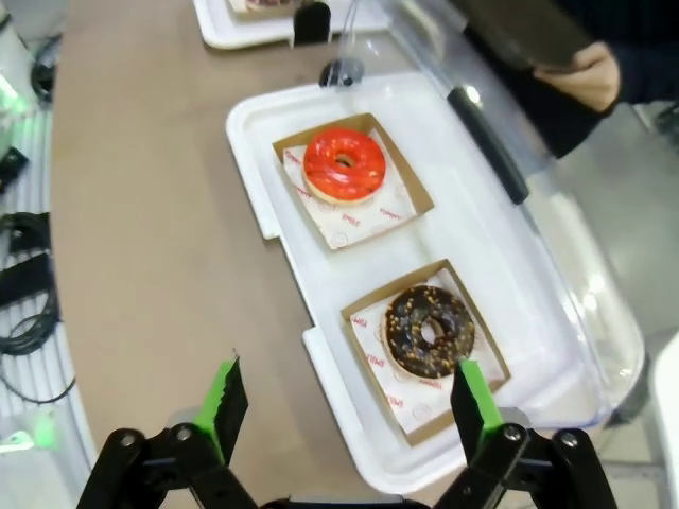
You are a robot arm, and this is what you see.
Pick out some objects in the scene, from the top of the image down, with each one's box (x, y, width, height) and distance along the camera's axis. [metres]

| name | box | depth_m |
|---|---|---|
| white plastic tray | [193, 0, 194, 50] | 0.485 |
| clear plastic lid | [320, 0, 324, 427] | 0.277 |
| white plastic tray | [226, 72, 380, 421] | 0.431 |
| cardboard tray | [273, 112, 161, 137] | 0.438 |
| red frosted donut | [303, 127, 83, 78] | 0.395 |
| chocolate donut | [383, 285, 92, 94] | 0.360 |

